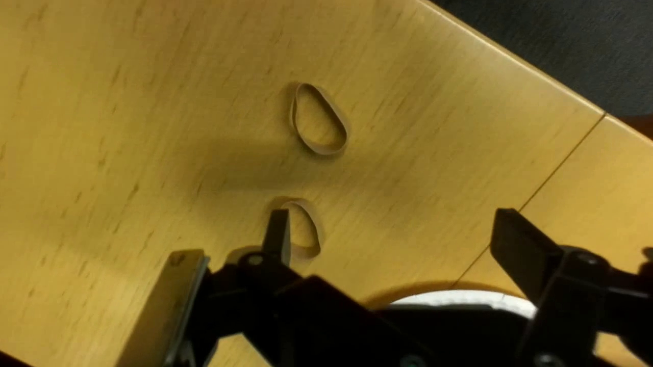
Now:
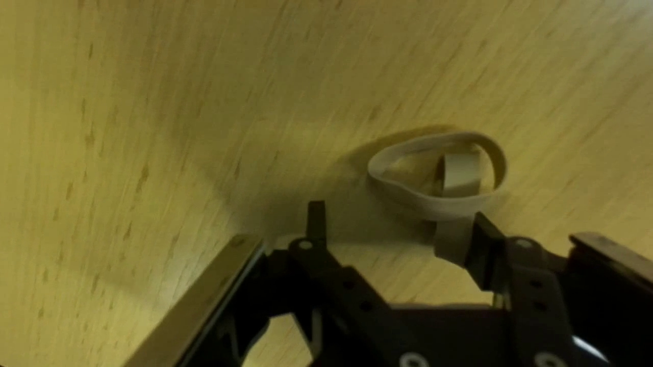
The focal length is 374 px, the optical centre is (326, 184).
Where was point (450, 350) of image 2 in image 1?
on the gripper
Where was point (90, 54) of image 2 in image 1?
[112, 112]
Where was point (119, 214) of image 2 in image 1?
[112, 215]
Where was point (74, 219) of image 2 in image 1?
[77, 217]
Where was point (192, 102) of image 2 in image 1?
[174, 145]
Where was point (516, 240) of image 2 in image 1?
on the gripper
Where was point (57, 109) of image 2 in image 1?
[82, 143]
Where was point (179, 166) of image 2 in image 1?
[160, 184]
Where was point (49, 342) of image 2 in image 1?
[32, 317]
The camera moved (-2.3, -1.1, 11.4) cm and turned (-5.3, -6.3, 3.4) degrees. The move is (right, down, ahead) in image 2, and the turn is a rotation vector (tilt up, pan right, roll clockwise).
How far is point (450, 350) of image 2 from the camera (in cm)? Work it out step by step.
In image 1: it moves with the camera, so can't triangulate
Depth ≈ 8.2 cm
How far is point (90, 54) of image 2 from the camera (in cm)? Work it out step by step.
In image 1: (112, 112)
Lens distortion: small
Corrected for the turn = (112, 112) rotated by (5.3, 6.3, -3.4) degrees = (155, 92)
Parallax in x = 155 − 90 = 65 px
Pixels from centre = 155 − 326 = -171 px
Depth = (focal length × move right − pixels from centre × move ahead) / parallax = (374 × (-2.3) − (-171) × 11.4) / 65 = (-860.2 − (-1949.4)) / 65 = 1089.2 / 65 = 16.8 cm
